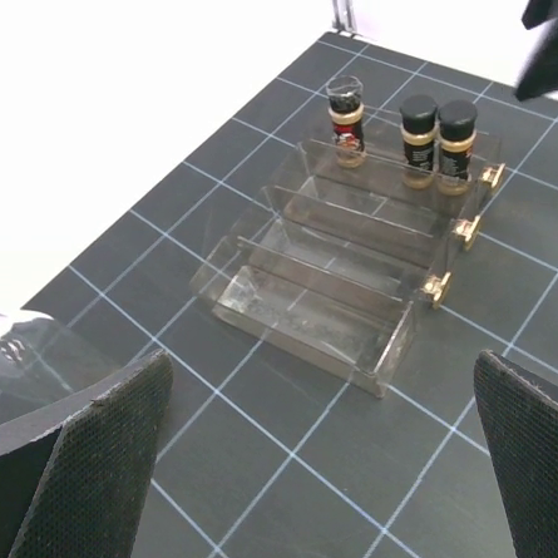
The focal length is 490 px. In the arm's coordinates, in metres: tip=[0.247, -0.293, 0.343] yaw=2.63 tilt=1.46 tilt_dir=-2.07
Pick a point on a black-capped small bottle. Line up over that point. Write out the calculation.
Black-capped small bottle: pixel (420, 109)
Going straight down, the gripper lands at: (396, 531)
Offset right in the image ≈ 0.067 m
Offset up in the image ≈ 0.391 m
Image right, in the arm's axes = (cos(yaw), sin(yaw)) = (cos(2.63), sin(2.63)) = (-0.872, 0.490)
Image up, in the arm's axes = (-sin(yaw), cos(yaw)) = (-0.490, -0.872)
Move = offset right × image right + offset up × image up = 0.067 × (-0.872, 0.490) + 0.391 × (-0.490, -0.872) = (-0.250, -0.308) m
Goal = tip + move = (0.247, -0.293) + (-0.250, -0.308) = (-0.003, -0.601) m
Distance to move = √((-0.250)² + (-0.308)²) = 0.397 m
Lined up already (within 0.02 m)? 0.397 ≥ 0.02, so no
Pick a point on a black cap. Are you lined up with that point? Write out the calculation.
Black cap: pixel (459, 113)
Going straight down, the gripper lands at: (396, 531)
Offset right in the image ≈ 0.105 m
Offset up in the image ≈ 0.377 m
Image right, in the arm's axes = (cos(yaw), sin(yaw)) = (cos(2.63), sin(2.63)) = (-0.872, 0.490)
Image up, in the arm's axes = (-sin(yaw), cos(yaw)) = (-0.490, -0.872)
Move = offset right × image right + offset up × image up = 0.105 × (-0.872, 0.490) + 0.377 × (-0.490, -0.872) = (-0.276, -0.277) m
Goal = tip + move = (0.247, -0.293) + (-0.276, -0.277) = (-0.029, -0.570) m
Distance to move = √((-0.276)² + (-0.277)²) = 0.391 m
Lined up (within 0.02 m)? 0.391 ≥ 0.02, so no
